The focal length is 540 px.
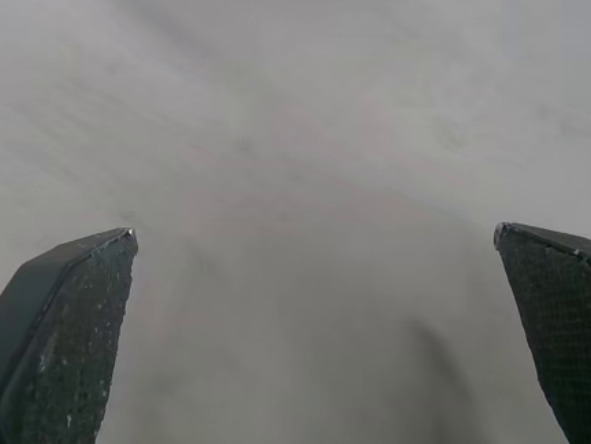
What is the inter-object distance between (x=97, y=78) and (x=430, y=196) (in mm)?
106

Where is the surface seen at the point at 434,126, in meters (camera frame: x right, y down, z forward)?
(0.040, -0.027, 0.154)

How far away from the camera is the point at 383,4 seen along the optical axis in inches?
7.41

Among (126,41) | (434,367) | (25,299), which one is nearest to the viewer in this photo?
(25,299)

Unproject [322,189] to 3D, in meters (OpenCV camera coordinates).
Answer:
(0.007, -0.008, 0.140)

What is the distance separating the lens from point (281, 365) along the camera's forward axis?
0.11 metres

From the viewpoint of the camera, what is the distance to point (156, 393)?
0.11 meters

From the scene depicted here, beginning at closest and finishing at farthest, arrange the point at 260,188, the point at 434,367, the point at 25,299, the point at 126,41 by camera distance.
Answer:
the point at 25,299, the point at 434,367, the point at 260,188, the point at 126,41

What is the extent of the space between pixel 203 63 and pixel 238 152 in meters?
0.04

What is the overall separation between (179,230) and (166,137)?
33 mm

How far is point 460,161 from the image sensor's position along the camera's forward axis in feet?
0.48

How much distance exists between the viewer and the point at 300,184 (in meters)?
0.14

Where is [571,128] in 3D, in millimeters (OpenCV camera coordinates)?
(80, -27, 154)

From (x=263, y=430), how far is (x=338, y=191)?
6.2 centimetres

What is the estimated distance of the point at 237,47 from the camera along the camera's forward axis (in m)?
0.17

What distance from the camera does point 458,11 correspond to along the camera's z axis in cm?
18.7

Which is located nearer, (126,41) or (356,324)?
(356,324)

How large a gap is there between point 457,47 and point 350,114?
4.9 cm

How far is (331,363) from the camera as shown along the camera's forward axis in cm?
11.2

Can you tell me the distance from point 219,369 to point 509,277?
0.06 m

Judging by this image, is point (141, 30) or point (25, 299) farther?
point (141, 30)

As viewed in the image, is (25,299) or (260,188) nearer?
(25,299)

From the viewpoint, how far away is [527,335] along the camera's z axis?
0.10m
